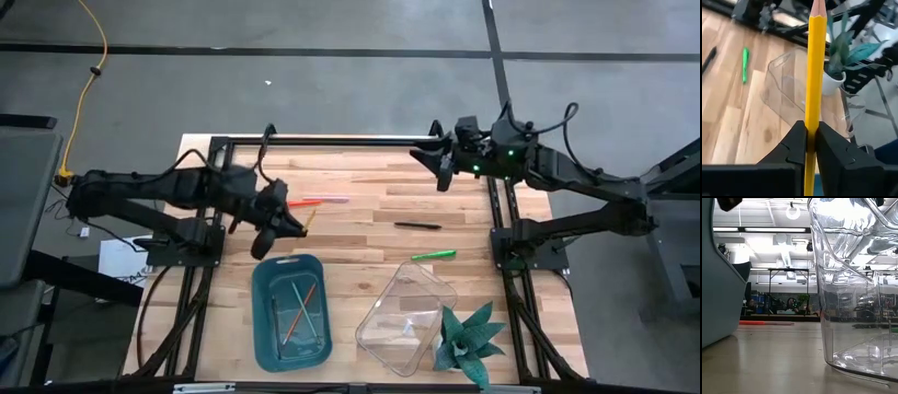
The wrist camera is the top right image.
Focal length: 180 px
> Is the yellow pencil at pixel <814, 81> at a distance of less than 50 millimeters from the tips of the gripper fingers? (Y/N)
Y
